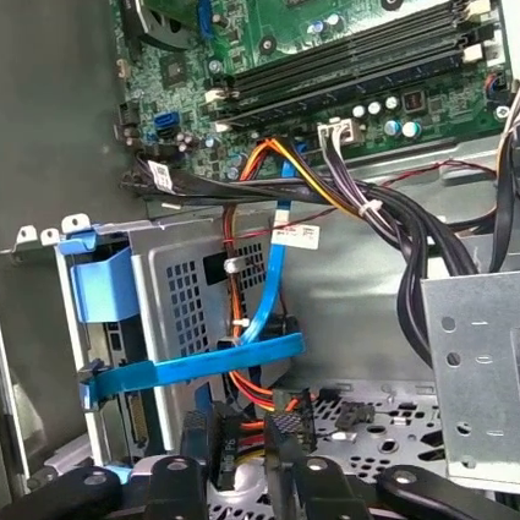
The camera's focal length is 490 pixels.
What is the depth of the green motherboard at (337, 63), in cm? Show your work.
Real size ≈ 25.0 cm
Edge pixels: (118, 63), (508, 63)
Apparent size = 508 - 118 = 390 px
Depth = focal length × real size / apparent size = 490 × 25.0 / 390 = 31.4 cm
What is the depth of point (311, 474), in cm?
10.5
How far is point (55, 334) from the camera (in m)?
0.284
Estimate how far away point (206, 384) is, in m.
0.246
